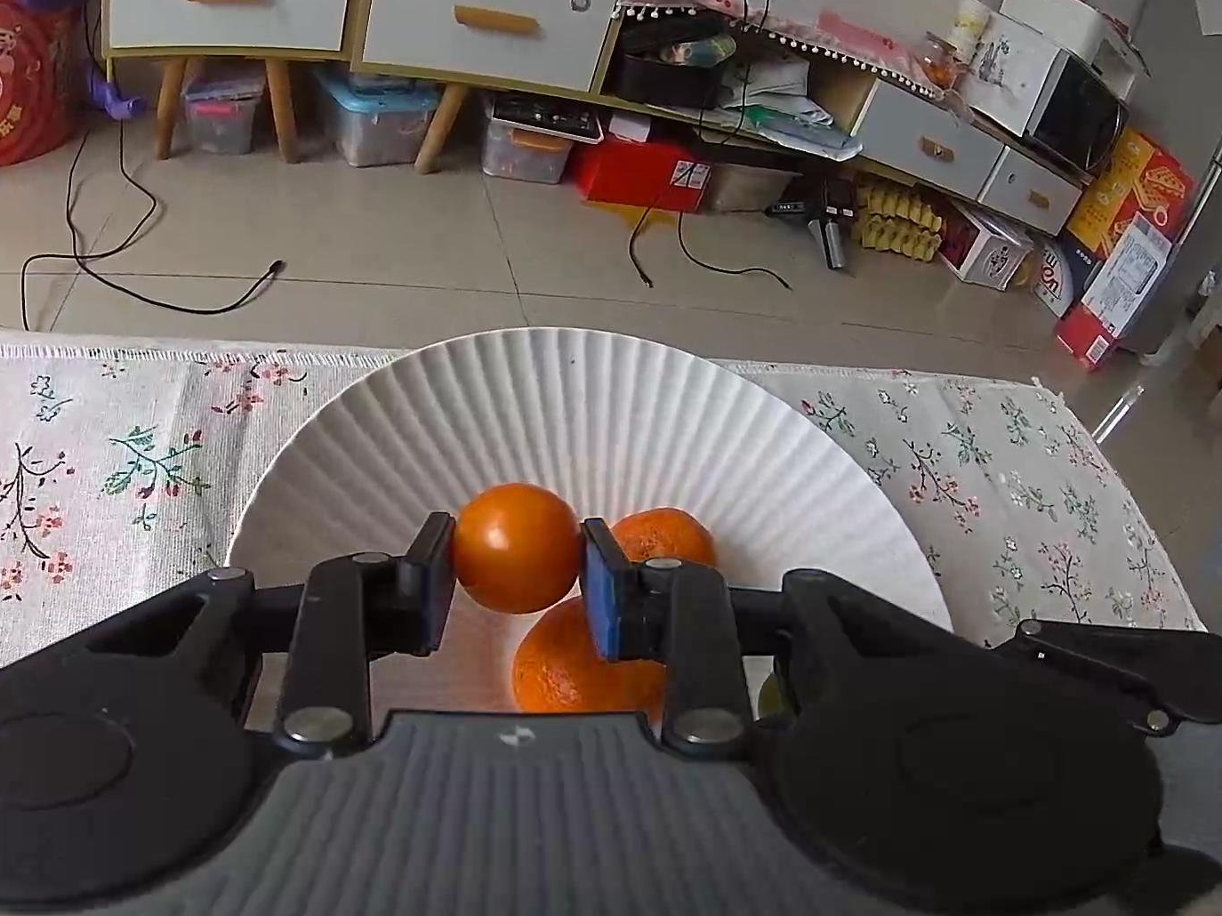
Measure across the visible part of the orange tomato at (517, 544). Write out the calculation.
Actual size ≈ 2.8 cm
Edge pixels: (517, 484), (517, 613)
Apparent size = 613 − 484 = 129 px
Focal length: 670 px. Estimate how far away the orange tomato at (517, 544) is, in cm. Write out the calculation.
Distance = focal length × actual size ÷ apparent size = 670 × 2.8 ÷ 129 = 14.5 cm
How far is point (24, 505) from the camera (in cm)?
17.1
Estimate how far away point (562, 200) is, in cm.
110.3
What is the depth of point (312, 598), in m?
0.089
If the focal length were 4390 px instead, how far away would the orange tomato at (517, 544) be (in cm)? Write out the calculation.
Distance = focal length × actual size ÷ apparent size = 4390 × 2.8 ÷ 129 = 95.3 cm
